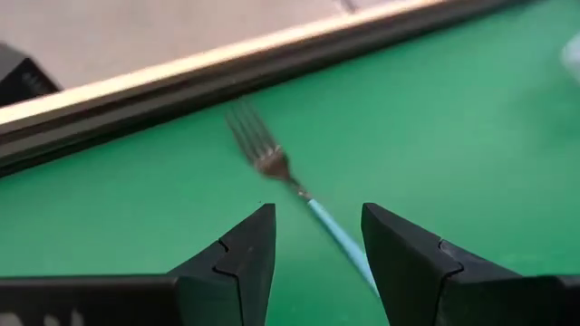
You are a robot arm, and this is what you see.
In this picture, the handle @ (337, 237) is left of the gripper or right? Right!
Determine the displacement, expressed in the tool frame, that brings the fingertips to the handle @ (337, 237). 1.7 cm right; 4.8 cm down; 5.8 cm forward
